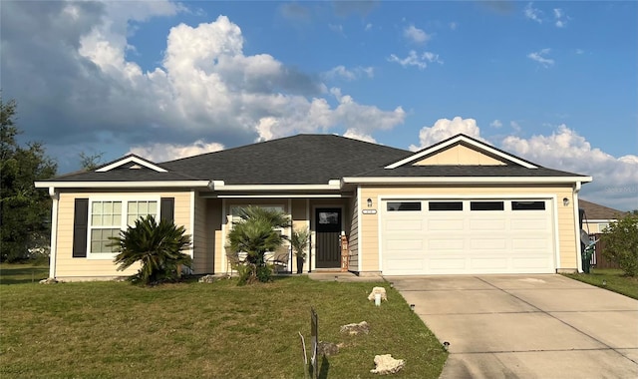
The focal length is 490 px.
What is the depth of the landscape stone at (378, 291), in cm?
956.2
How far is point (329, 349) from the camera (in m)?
6.691
